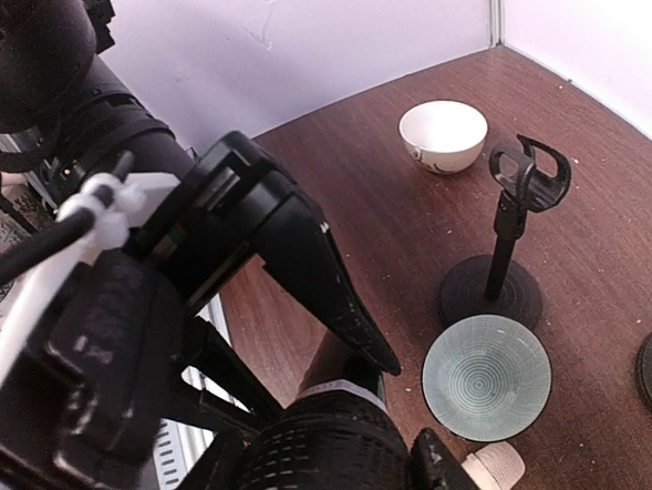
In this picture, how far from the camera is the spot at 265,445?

About 7.9 centimeters

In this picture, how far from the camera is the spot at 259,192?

About 10.8 centimeters

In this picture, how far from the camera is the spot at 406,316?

About 38.5 centimeters

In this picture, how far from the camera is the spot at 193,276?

About 11.2 centimeters

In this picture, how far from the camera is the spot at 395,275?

About 41.9 centimeters

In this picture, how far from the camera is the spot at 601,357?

About 29.7 centimeters

